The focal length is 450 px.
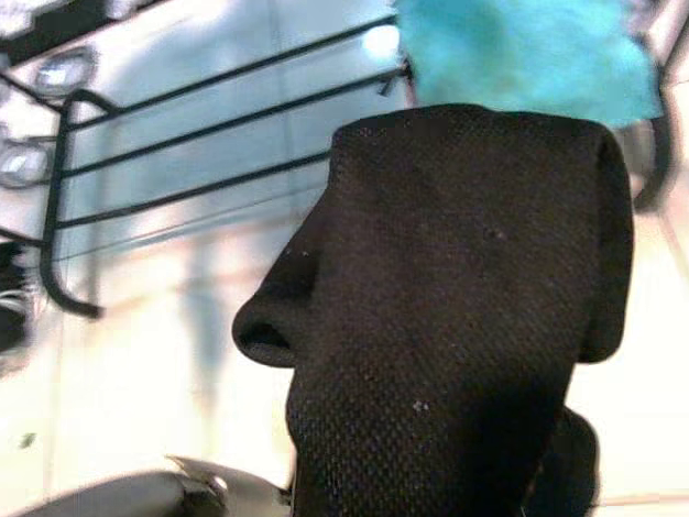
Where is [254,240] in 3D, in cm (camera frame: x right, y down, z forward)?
(-16.0, -3.3, 78.4)

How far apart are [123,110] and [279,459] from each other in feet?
2.532

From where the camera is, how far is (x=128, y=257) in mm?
855

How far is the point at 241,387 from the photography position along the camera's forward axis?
2.377 ft

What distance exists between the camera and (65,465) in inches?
30.76

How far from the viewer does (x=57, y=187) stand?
2.946ft

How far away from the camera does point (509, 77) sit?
504 mm

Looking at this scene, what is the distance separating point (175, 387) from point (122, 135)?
53.8 cm

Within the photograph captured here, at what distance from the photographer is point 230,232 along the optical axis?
2.632ft

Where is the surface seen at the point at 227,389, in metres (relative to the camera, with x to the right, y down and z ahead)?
(-0.194, 0.217, 0.731)

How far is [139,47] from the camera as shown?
0.978 m

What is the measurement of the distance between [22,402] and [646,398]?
3.397 feet

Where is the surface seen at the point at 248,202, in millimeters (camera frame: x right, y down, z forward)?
(-176, -102, 805)

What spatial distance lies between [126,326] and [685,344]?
0.871m

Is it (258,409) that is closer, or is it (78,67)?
(258,409)

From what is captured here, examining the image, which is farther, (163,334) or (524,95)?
(163,334)

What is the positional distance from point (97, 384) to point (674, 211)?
96.0cm

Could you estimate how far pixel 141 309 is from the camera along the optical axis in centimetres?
81.9

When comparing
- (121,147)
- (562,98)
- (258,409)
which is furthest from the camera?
(121,147)

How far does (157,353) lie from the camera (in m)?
0.786

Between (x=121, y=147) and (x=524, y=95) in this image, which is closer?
(x=524, y=95)

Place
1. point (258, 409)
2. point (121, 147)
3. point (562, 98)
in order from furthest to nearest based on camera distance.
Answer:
1. point (121, 147)
2. point (258, 409)
3. point (562, 98)

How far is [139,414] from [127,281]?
0.812 feet
